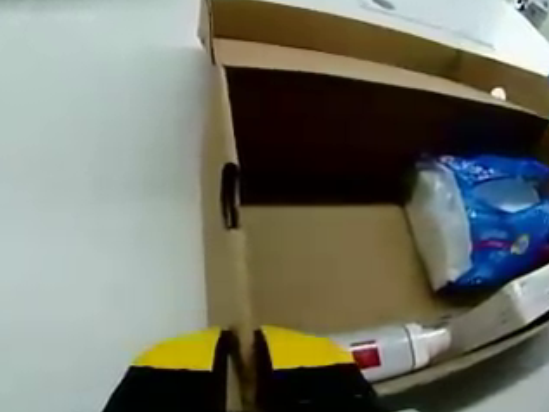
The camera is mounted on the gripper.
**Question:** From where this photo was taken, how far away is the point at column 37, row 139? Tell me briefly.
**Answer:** 22.0cm.

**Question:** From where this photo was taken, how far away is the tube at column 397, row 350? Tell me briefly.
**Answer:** 17.6cm.

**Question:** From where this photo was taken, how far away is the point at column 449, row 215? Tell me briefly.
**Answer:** 22.4cm.

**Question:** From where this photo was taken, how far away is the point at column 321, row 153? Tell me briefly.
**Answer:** 23.1cm.

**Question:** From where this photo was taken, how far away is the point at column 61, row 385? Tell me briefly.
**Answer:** 15.0cm.

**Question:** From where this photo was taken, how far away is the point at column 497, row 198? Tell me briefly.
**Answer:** 21.8cm.

